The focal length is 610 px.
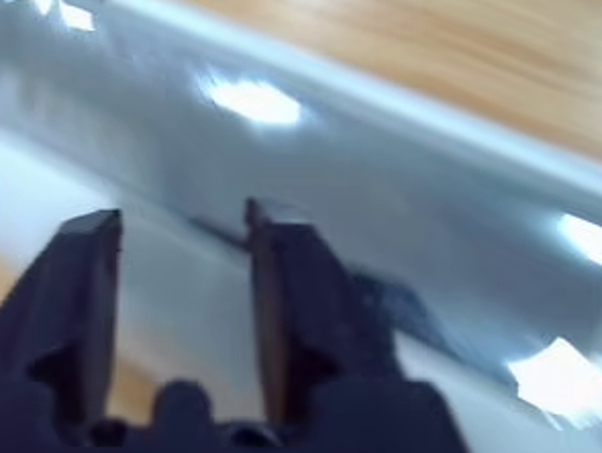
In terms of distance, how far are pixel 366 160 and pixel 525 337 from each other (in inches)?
1.88

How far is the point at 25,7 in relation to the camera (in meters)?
0.146

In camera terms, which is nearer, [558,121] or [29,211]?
[29,211]

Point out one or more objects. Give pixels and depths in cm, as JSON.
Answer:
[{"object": "silver lever", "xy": [329, 166], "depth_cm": 13.7}]

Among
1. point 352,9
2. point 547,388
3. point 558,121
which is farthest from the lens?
point 352,9

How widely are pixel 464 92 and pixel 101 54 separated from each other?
0.308m

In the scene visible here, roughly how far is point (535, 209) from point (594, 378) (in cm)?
3.5

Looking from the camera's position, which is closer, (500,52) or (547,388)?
(547,388)

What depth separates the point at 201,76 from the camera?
0.475 ft

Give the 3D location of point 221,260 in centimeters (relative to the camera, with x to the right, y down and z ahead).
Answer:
(-1.8, 0.8, 13.7)

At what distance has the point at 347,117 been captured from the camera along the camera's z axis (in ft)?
0.474

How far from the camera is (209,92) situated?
0.143 meters

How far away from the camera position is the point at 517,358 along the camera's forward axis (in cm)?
12.8

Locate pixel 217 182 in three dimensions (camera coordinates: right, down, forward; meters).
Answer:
(-0.019, -0.010, 0.137)

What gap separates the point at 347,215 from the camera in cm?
13.4

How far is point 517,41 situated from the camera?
0.426 m

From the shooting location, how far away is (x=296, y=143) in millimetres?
139
